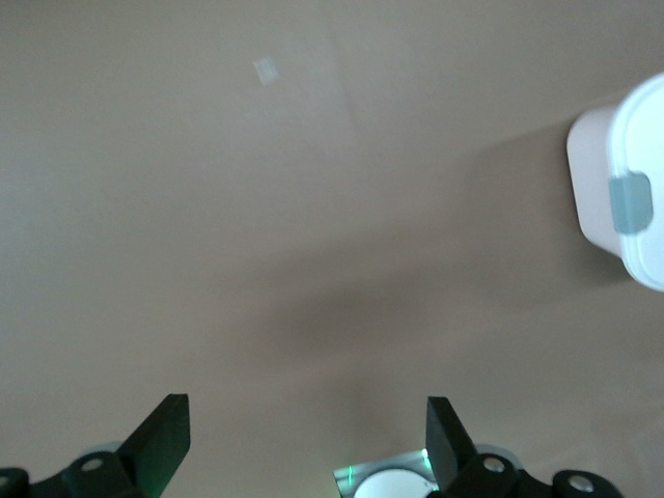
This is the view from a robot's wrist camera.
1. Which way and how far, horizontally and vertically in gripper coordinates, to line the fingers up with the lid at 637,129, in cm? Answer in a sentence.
The sideways and vertical offset from the gripper's axis to the lid at 637,129 is 31.8 cm right and 16.7 cm up.
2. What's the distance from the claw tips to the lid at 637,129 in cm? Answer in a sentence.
Distance from the claw tips to the lid at 637,129 is estimated at 44.2 cm.
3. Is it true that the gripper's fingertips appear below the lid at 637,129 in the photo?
Yes.
